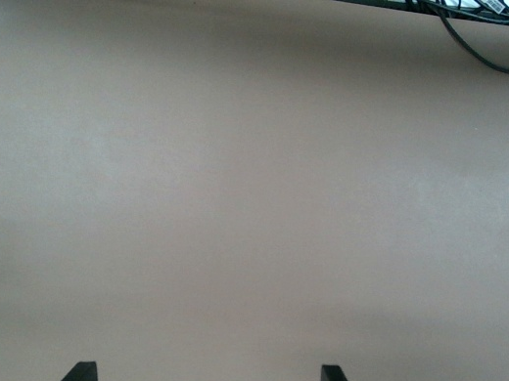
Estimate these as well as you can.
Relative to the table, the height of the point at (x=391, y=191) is 0.0 cm.
